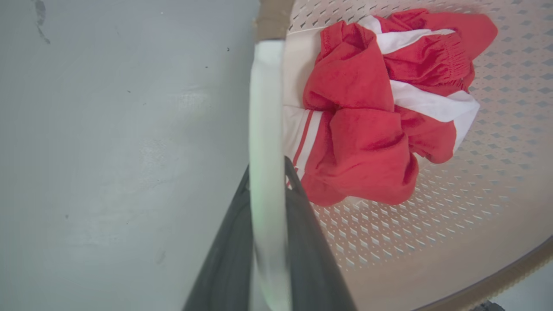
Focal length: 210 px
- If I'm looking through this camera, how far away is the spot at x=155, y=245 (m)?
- 0.26 meters
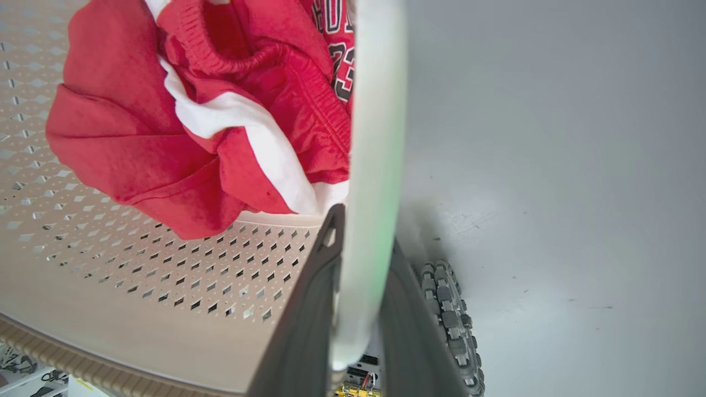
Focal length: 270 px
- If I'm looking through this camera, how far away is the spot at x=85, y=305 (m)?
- 0.16 meters
